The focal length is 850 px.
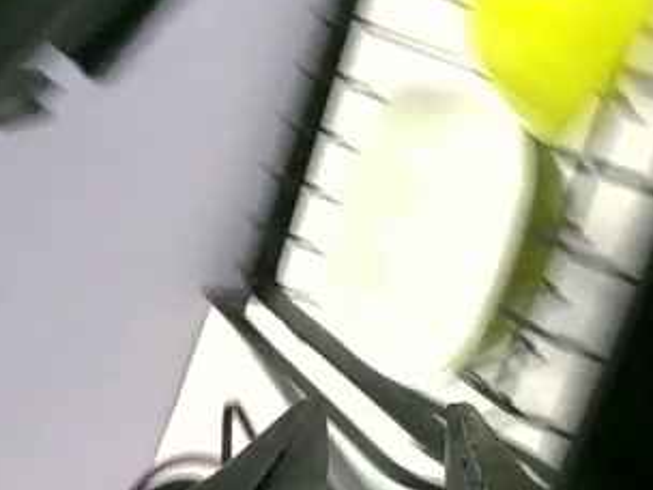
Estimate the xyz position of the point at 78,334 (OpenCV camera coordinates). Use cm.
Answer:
(-21.3, 7.8, 75.0)

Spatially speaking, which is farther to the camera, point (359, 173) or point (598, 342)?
point (359, 173)

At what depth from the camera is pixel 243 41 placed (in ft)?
2.310

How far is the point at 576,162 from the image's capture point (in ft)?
0.758

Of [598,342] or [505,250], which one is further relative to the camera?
[505,250]

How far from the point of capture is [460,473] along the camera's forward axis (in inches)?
4.13

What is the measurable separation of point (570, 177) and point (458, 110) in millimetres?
56

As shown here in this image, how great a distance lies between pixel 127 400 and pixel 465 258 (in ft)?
1.958

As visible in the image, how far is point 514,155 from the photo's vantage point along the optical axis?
250 millimetres

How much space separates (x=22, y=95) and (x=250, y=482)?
10.16 inches

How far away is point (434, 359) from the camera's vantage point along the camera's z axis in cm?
26.9

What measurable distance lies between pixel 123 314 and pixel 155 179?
128 mm

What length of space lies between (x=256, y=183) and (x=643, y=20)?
57.9 centimetres

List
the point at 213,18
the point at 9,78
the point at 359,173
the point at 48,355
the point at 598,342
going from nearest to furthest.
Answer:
1. the point at 598,342
2. the point at 9,78
3. the point at 359,173
4. the point at 213,18
5. the point at 48,355

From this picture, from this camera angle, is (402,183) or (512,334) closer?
(512,334)

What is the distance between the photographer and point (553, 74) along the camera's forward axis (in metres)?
0.213

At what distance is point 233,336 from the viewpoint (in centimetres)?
75.6

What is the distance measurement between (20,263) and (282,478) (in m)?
0.642

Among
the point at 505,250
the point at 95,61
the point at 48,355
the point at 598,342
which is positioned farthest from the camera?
the point at 48,355

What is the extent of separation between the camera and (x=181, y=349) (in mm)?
801

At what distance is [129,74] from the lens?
67.7 centimetres

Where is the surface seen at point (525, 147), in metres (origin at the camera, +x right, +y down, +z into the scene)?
(0.058, -0.029, 0.246)

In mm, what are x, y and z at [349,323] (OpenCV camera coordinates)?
(9, 30, 315)
